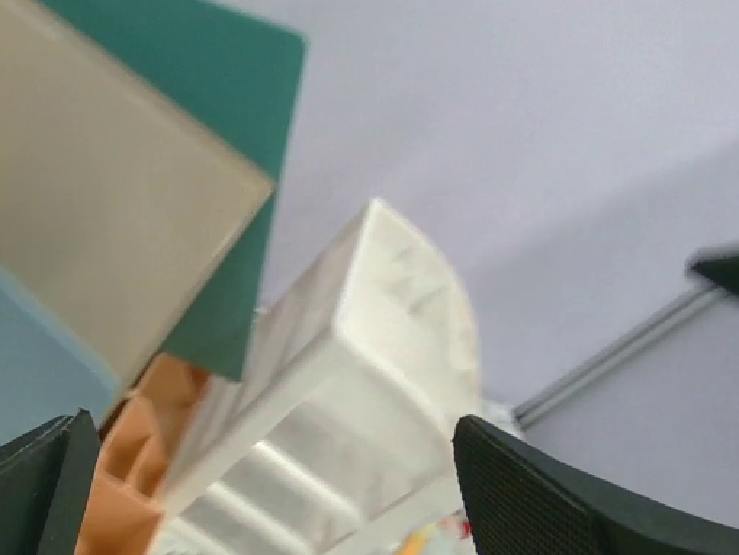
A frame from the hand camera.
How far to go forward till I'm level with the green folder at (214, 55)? 0.247 m
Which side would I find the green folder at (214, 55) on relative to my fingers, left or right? left
